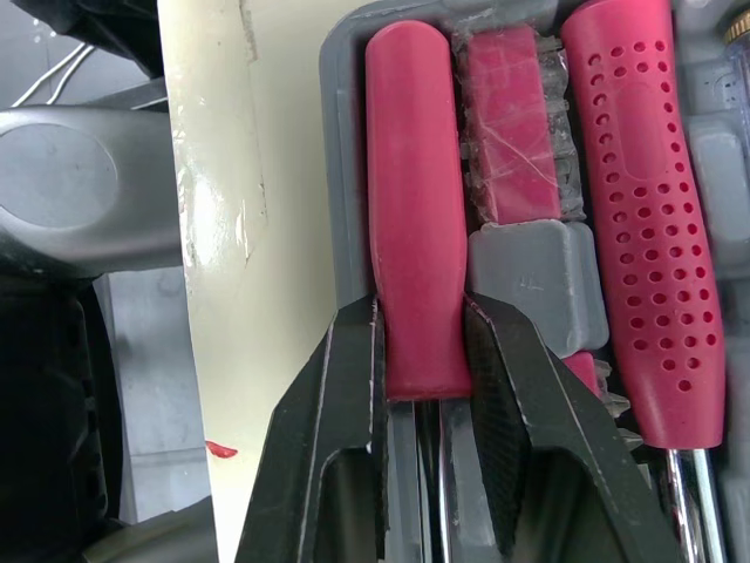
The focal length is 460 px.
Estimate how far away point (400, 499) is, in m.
0.101
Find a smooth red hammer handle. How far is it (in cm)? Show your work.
Pixel: (411, 199)
Edges: (369, 212), (463, 209)
Apparent span = √((463 − 369)² + (212 − 209)²) = 94 px
Actual span ≈ 2.0 cm
Distance = focal length × actual span ÷ apparent span = 460 × 2.0 ÷ 94 = 9.8 cm
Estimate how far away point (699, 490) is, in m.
0.096
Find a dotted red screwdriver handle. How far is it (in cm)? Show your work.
Pixel: (639, 236)
Edges: (596, 233), (702, 216)
Apparent span = √((702 − 596)² + (233 − 216)²) = 107 px
Actual span ≈ 2.2 cm
Distance = focal length × actual span ÷ apparent span = 460 × 2.2 ÷ 107 = 9.5 cm
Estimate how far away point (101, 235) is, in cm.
23.5
